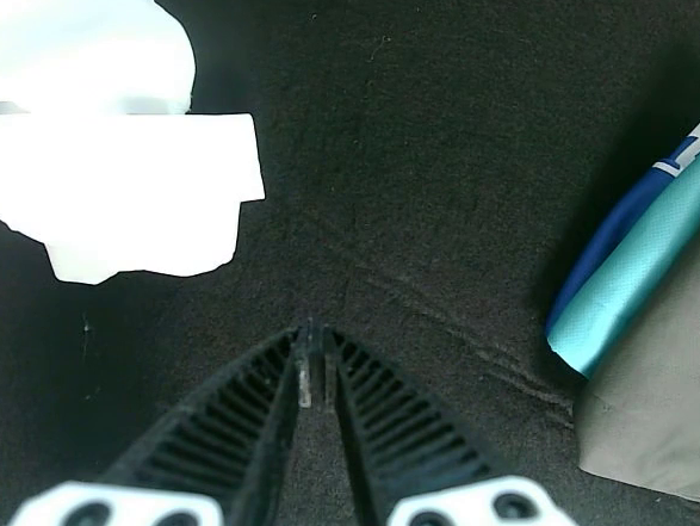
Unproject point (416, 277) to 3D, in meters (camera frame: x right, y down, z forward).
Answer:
(0.034, 0.007, 0.276)

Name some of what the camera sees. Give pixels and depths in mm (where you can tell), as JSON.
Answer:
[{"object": "olive shirt", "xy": [680, 416], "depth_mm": 242}, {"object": "white shirt", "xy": [121, 200]}]

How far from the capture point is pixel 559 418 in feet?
0.968

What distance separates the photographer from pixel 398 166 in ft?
0.881

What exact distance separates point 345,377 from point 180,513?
0.045m

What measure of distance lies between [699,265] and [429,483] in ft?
0.663

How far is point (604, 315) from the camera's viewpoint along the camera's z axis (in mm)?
252

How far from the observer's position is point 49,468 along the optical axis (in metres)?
0.270

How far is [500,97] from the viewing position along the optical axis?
0.270m

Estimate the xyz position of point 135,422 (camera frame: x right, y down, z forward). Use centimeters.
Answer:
(-10.7, 8.0, 27.1)

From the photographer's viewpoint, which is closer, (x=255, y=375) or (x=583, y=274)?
(x=255, y=375)

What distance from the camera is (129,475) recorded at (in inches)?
3.32

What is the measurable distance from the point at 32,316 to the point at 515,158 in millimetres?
249

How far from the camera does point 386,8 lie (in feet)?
0.850

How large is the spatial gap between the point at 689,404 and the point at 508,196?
0.416 feet

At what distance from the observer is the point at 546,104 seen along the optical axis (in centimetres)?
27.2
